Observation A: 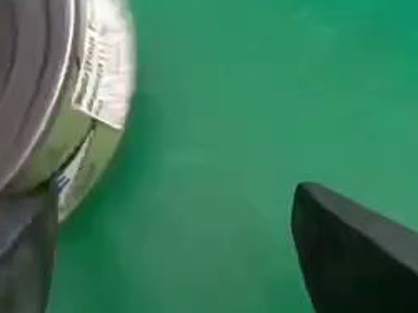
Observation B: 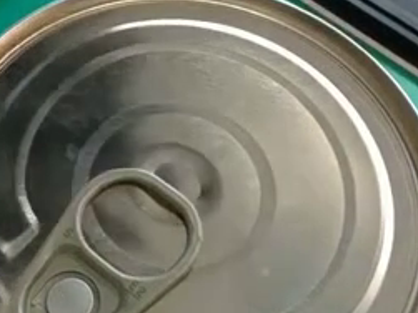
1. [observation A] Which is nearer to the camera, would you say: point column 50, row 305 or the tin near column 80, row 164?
tin near column 80, row 164
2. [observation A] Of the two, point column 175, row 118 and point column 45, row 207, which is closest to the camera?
point column 45, row 207
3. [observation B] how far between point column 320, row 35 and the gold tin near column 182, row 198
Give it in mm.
43
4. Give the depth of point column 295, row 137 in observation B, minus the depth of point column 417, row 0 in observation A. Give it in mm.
-67
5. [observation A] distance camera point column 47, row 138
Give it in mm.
103
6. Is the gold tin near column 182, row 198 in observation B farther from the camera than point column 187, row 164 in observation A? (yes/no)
no
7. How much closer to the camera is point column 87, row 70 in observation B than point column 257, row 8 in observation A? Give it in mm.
70
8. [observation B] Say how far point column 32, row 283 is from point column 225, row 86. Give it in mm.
48
